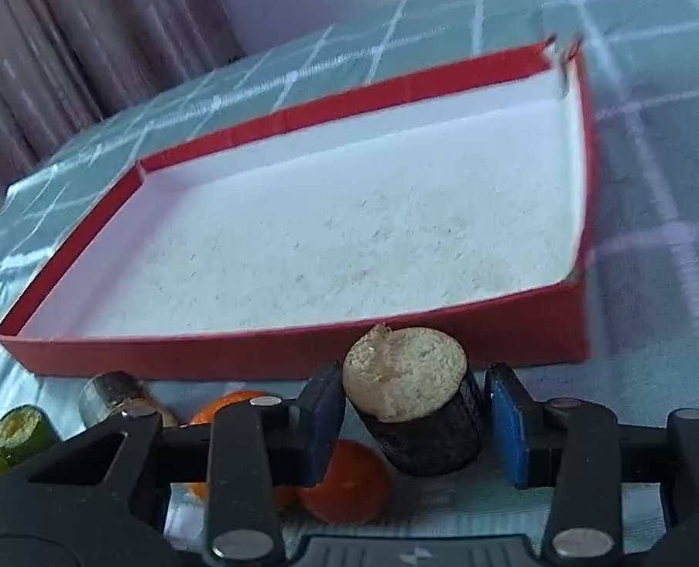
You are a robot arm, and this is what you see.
### whether pixel (477, 263) is farther from the viewer than pixel (349, 149)
a) No
b) Yes
a) No

### Looking at this photo, what's the depth of pixel (398, 119)?
a) 50.9 centimetres
b) 34.0 centimetres
b) 34.0 centimetres

### Looking at this photo, is pixel (305, 79) or pixel (149, 536) farther from where the picture was taken?
a) pixel (305, 79)
b) pixel (149, 536)
a) pixel (305, 79)

### Now determine: pixel (303, 218) or pixel (316, 146), which is farther from the camera?
a) pixel (316, 146)
b) pixel (303, 218)
a) pixel (316, 146)

